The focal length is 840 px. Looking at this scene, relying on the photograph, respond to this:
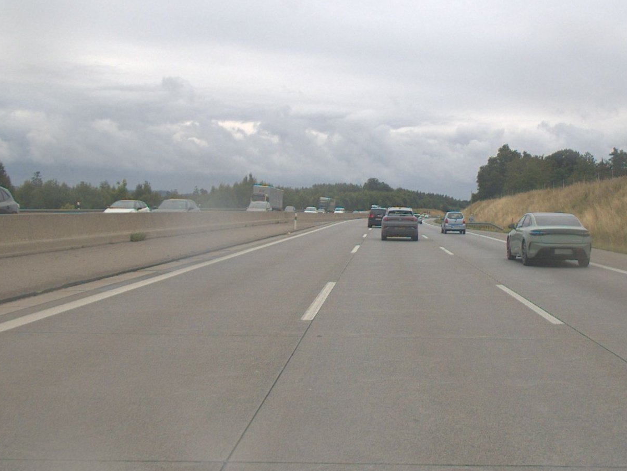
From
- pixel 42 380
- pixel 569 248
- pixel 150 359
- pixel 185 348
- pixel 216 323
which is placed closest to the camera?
pixel 42 380

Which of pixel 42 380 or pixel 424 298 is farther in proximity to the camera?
pixel 424 298

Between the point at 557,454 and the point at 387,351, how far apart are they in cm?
382

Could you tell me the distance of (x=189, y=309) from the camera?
12.9 metres

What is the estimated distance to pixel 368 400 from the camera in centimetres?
685

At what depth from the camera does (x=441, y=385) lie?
7.31 meters

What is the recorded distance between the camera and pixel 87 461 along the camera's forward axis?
5318 mm

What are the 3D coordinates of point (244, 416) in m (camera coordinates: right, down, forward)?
(-0.50, 1.27, 6.33)

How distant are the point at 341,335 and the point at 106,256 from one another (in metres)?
13.3

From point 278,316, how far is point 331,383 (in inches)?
180

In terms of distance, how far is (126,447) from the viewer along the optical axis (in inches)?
218

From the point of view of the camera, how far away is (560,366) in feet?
26.8

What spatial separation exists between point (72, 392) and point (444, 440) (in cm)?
321

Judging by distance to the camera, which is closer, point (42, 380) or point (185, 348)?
point (42, 380)

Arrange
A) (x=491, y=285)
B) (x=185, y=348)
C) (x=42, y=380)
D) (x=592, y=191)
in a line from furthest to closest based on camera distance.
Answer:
(x=592, y=191)
(x=491, y=285)
(x=185, y=348)
(x=42, y=380)

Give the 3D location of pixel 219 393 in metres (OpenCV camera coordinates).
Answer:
(-0.77, 1.24, 7.09)

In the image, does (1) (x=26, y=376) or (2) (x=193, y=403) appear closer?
(2) (x=193, y=403)

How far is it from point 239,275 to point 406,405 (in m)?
12.6

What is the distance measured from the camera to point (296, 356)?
8.68 m

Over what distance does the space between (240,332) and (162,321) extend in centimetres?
146

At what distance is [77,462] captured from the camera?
5.25 meters

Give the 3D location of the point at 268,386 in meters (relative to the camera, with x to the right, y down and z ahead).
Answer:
(-0.39, 1.25, 7.47)

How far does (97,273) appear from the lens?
61.9 ft
